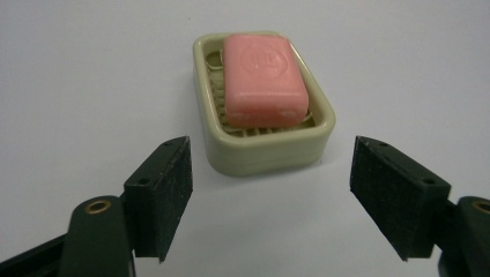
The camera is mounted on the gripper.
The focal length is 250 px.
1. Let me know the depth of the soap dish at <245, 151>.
Looks like 15.0 centimeters.
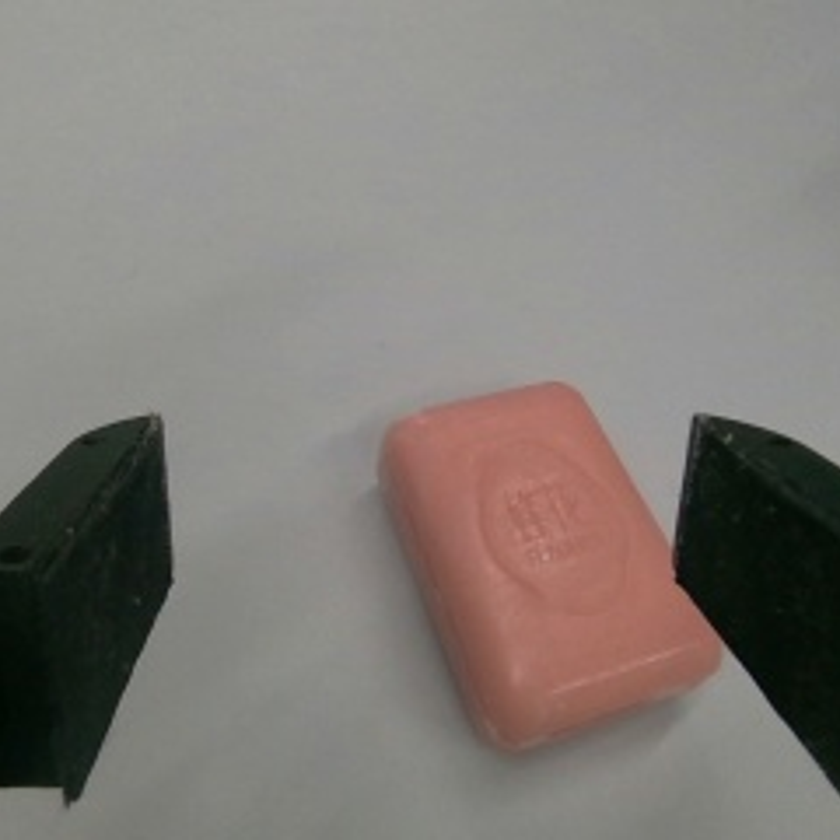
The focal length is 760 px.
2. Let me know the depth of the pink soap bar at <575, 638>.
Looks like 15.3 centimeters.
